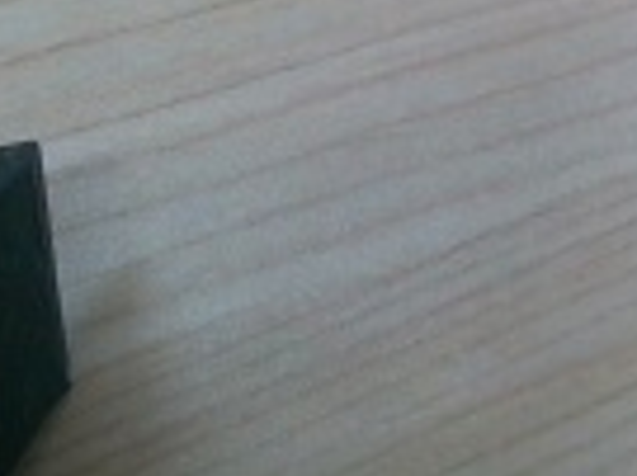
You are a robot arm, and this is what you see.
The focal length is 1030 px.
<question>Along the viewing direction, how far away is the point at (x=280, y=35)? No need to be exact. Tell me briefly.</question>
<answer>Along the camera's viewing axis, the point at (x=280, y=35) is 11 centimeters out.</answer>
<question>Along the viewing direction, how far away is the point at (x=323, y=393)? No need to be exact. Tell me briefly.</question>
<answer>Along the camera's viewing axis, the point at (x=323, y=393) is 10 centimeters out.</answer>
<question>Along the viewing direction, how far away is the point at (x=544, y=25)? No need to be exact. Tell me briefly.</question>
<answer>Along the camera's viewing axis, the point at (x=544, y=25) is 11 centimeters out.</answer>
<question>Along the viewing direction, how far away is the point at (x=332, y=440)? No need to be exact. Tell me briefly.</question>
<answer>Along the camera's viewing axis, the point at (x=332, y=440) is 10 centimeters out.</answer>
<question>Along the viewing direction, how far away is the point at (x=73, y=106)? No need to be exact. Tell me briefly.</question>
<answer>Along the camera's viewing axis, the point at (x=73, y=106) is 11 centimeters out.</answer>
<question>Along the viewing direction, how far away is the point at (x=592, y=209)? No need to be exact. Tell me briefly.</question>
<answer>Along the camera's viewing axis, the point at (x=592, y=209) is 10 centimeters out.</answer>
